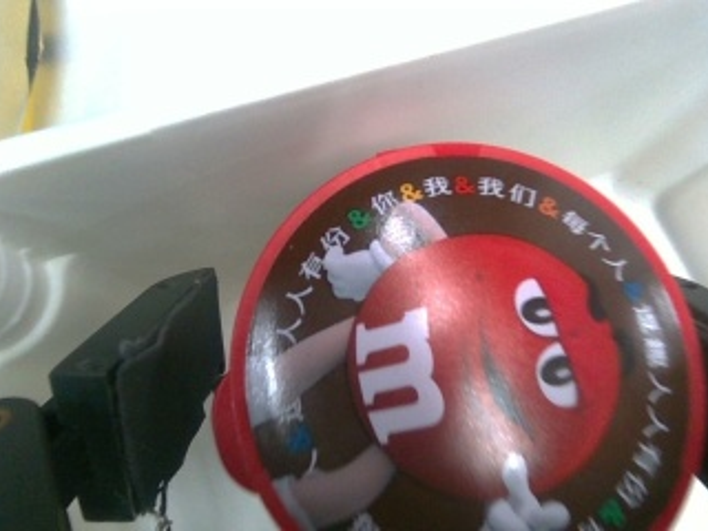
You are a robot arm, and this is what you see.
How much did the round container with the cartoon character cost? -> Can't tell from the photo.
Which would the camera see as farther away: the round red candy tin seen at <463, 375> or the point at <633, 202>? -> the point at <633, 202>
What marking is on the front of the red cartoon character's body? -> It has a white letter "m" on it.
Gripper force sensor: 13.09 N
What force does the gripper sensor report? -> The gripper force sensor reports 13.09 N.
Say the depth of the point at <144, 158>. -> around 68 mm
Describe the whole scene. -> A round container with a red rim and a cartoon candy character on its brown top sits in or over a white, tray-like container. Dark gripper fingers are visible at the left and right sides. Chinese characters and colorful ampersands run around the edge of the round top.
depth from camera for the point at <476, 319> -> around 62 mm
